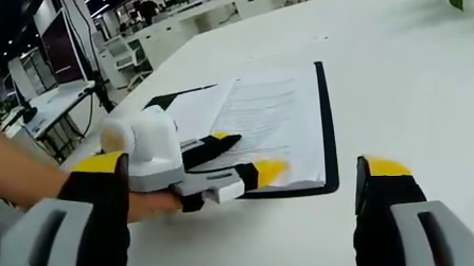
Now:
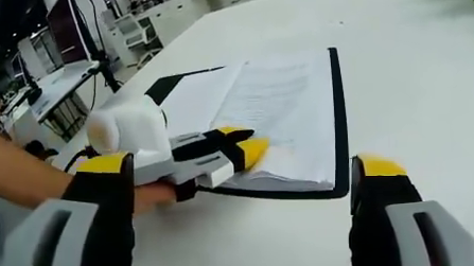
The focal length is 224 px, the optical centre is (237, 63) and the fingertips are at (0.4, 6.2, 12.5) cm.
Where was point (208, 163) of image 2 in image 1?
[218, 179]
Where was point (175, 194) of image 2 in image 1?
[181, 204]
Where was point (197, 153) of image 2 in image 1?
[197, 159]
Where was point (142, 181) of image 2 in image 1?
[151, 188]
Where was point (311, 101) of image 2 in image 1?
[300, 111]
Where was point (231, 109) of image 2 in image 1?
[225, 123]
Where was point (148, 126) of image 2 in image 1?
[163, 134]
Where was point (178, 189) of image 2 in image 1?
[184, 200]
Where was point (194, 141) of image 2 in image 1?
[193, 147]
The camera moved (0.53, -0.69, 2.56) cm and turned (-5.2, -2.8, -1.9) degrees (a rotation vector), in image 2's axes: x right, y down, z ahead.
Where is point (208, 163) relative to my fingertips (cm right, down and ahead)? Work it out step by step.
Match in image 1: (218, 179)
Lens distortion: too large to triangulate
Depth by eye ≈ 20.9 cm
Right of the camera ≈ -3.0 cm
Down from the camera ≈ 10.1 cm
From the fingertips = (right, down, depth) - fingertips = (-3.0, 10.1, 20.9) - (0.4, 6.2, 12.5) = (-3.4, 3.9, 8.4) cm
Between the fingers? no
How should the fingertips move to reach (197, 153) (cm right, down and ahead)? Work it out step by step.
Match in image 1: (197, 159)
Lens distortion: too large to triangulate
Depth by eye ≈ 24.3 cm
Right of the camera ≈ -4.7 cm
Down from the camera ≈ 10.4 cm
From the fingertips = (right, down, depth) - fingertips = (-4.7, 10.4, 24.3) - (0.4, 6.2, 12.5) = (-5.1, 4.2, 11.8) cm
Between the fingers? no
